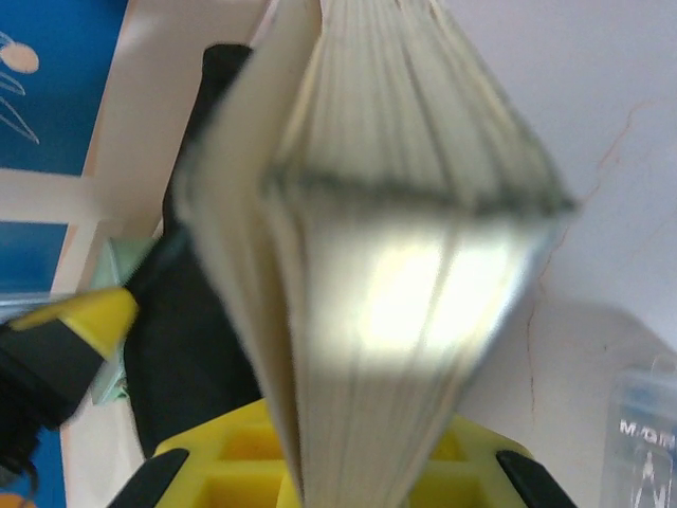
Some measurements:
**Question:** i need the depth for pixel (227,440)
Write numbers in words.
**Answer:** Seven centimetres.

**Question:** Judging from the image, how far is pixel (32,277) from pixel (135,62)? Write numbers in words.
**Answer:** Fifty-four centimetres.

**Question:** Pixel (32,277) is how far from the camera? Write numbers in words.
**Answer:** Eighty-one centimetres.

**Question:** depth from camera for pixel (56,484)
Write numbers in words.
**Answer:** Seventy-four centimetres.

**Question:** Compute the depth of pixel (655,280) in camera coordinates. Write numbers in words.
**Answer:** Twenty-one centimetres.

